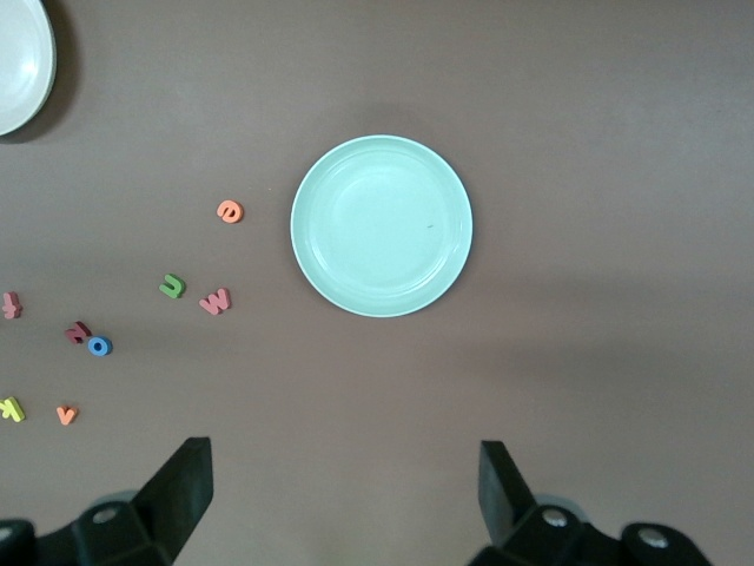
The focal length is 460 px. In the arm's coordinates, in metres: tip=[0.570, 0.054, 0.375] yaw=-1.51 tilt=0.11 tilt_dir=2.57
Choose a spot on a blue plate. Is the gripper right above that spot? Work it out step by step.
Blue plate: at (381, 217)
Spot straight below the gripper: (387, 272)
Gap right in the image ~ -0.006 m
Gap up in the image ~ 0.062 m
Image right, in the arm's axes = (cos(yaw), sin(yaw)) = (cos(-1.51), sin(-1.51)) = (0.061, -0.998)
Image up, in the arm's axes = (-sin(yaw), cos(yaw)) = (0.998, 0.061)
Move = gap right * image right + gap up * image up = -0.006 * (0.061, -0.998) + 0.062 * (0.998, 0.061) = (0.062, 0.010) m
Goal = tip + move = (0.570, 0.054) + (0.062, 0.010) = (0.632, 0.064) m
Length of the move = sqrt(0.062**2 + 0.010**2) = 0.063 m
Lined up (within 0.02 m)? 0.063 >= 0.02, so no
